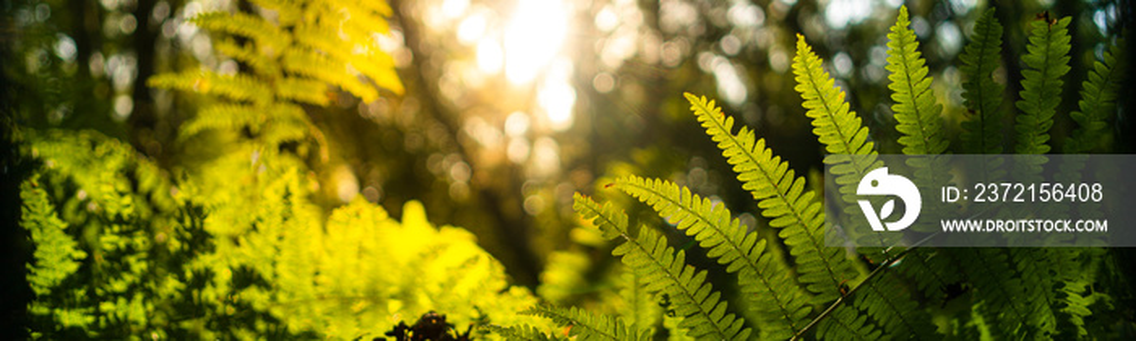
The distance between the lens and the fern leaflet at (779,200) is 33.1 cm.
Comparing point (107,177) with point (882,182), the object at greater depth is point (107,177).
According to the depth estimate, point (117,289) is 37.2 cm from the camera.
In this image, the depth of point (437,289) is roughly 40.9 cm.
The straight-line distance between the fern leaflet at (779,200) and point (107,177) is 34.2 cm.
